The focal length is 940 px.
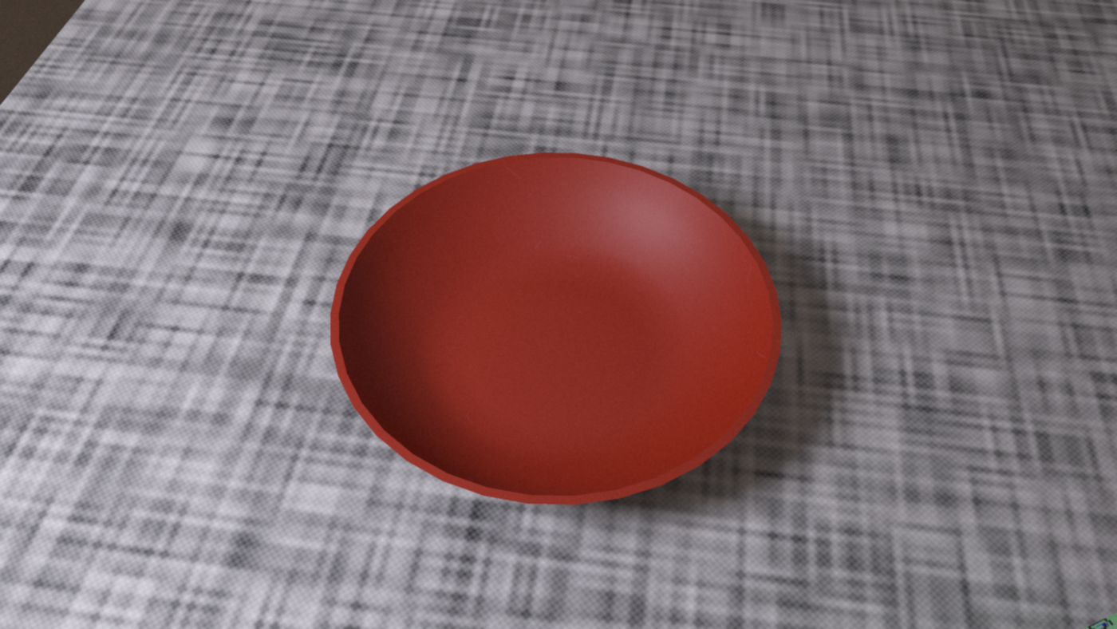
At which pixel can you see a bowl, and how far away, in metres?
(555, 328), 0.363 metres

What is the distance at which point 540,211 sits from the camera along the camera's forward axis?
1.267 ft

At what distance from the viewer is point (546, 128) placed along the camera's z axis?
17.41 inches

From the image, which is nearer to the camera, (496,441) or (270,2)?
(496,441)

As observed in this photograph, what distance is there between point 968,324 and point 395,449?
228 millimetres

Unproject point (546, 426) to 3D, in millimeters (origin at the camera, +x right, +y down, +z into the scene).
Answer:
(-4, 40, 335)

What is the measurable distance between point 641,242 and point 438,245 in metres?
0.081

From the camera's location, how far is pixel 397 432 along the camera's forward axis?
30.9cm

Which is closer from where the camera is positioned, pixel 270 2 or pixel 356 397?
pixel 356 397

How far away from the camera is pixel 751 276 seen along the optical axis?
0.348 m

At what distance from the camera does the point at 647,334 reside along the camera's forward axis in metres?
0.361

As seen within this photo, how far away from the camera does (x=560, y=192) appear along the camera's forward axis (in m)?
0.386

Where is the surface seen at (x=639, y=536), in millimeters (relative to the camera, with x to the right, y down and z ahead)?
(27, 74, 313)

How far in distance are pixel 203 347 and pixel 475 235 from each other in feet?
0.372

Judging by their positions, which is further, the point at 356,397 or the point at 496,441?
the point at 496,441

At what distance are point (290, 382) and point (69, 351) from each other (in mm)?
88

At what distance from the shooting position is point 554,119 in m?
0.447

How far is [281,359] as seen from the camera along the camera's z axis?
0.357 metres
